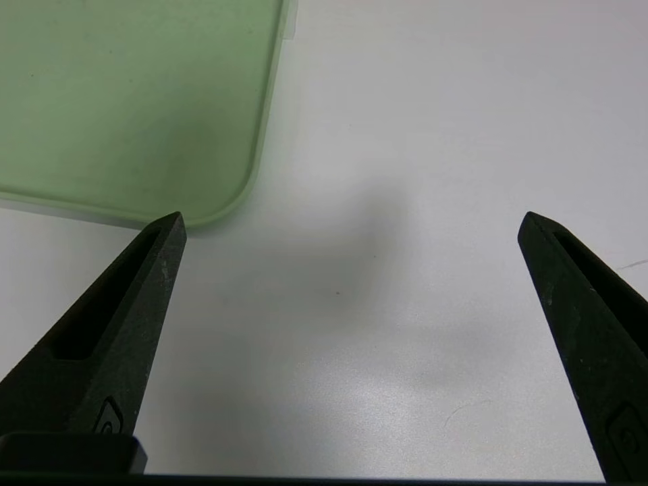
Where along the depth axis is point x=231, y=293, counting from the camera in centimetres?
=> 21.4 cm
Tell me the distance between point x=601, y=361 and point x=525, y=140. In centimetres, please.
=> 17.8 cm
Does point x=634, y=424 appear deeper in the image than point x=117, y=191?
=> no
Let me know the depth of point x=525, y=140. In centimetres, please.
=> 23.4 cm
